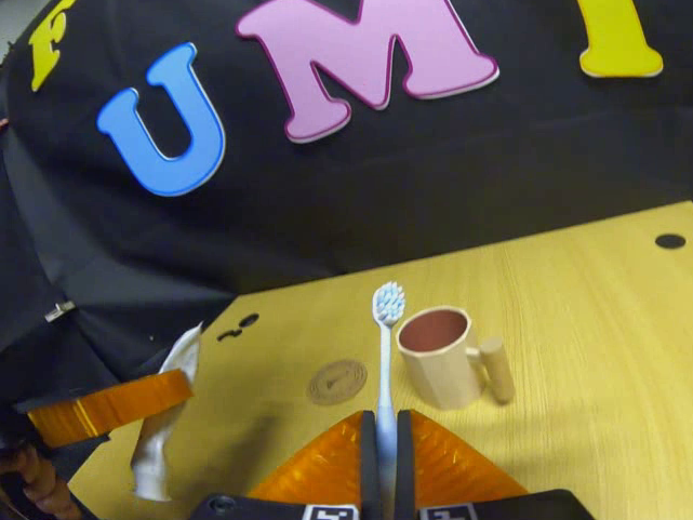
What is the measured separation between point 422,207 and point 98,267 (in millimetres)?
879

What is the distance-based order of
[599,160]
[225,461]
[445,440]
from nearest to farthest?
1. [445,440]
2. [225,461]
3. [599,160]

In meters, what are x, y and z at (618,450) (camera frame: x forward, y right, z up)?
(0.181, 0.225, -0.188)

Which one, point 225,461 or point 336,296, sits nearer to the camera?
point 225,461

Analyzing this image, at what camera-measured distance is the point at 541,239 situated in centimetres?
56.2

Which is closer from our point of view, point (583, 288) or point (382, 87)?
point (583, 288)

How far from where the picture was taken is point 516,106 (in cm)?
43.3

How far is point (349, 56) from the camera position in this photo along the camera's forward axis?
438 mm

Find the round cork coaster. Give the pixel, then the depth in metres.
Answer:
[337, 381], 0.449 metres

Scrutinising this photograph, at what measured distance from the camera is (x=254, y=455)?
1.212 ft

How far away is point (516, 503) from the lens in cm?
5.9

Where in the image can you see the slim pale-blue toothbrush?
(386, 347)

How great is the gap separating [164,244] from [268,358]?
1.382 ft

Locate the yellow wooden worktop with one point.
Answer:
(639,369)

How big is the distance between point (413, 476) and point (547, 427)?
0.25 m

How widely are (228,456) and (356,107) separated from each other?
606 mm

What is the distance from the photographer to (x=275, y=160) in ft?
1.90

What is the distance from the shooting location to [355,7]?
387 mm

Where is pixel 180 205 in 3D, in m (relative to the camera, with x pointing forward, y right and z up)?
(0.680, -0.362, 0.130)

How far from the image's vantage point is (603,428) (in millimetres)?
211
